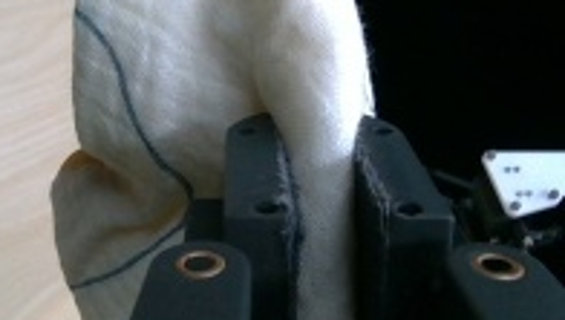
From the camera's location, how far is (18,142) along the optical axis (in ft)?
1.127

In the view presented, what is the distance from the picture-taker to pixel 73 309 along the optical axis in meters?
0.319

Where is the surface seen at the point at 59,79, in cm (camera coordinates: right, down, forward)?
(-14.2, -5.1, 38.9)

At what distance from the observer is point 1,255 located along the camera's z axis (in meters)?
0.304

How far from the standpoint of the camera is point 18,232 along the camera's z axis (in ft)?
1.040

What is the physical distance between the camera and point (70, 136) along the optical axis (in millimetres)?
373

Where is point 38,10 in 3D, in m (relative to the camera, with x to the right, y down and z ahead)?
(-0.162, -0.100, 0.404)

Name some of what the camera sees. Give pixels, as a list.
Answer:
- cloth (220,27)

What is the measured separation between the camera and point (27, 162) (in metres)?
0.341

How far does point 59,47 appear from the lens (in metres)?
0.402

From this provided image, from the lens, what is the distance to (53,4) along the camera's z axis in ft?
1.372
